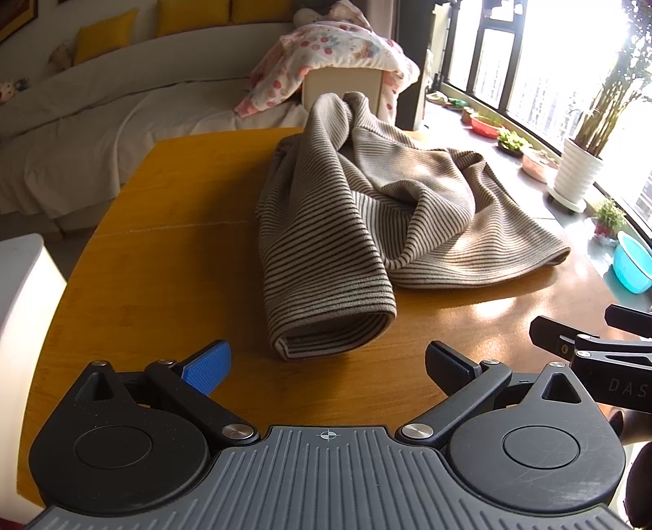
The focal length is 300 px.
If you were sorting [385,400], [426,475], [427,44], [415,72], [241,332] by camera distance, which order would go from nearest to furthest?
[426,475] < [385,400] < [241,332] < [415,72] < [427,44]

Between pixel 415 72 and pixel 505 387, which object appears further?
pixel 415 72

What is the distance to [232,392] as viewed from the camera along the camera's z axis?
0.553 feet

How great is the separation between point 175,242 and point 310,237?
0.482 feet

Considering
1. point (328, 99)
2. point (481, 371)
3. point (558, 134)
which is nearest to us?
point (481, 371)

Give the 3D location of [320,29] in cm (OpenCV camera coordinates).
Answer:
(-1.9, -67.8, 66.6)

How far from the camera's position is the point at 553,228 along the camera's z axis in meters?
0.330

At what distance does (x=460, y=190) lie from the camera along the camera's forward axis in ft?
0.996

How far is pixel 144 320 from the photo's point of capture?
19.8 centimetres

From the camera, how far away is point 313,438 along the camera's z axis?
0.191 feet

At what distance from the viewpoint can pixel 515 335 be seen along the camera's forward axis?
209 millimetres

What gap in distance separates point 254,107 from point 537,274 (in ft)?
2.695

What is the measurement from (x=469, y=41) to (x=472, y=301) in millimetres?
3906

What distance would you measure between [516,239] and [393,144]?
0.203 m

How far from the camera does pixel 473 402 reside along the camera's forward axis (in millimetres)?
73

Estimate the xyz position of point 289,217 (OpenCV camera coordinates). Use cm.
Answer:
(-2.6, -3.6, 21.1)

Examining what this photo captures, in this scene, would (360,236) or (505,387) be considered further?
(360,236)

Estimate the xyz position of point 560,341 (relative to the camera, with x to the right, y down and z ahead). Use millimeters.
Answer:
(122, 37, 122)

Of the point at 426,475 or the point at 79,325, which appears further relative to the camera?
the point at 79,325

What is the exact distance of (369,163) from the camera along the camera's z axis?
1.171ft

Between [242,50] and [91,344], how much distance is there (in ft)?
4.800

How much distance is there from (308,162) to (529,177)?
221.4cm

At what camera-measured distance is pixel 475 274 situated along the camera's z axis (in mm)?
240
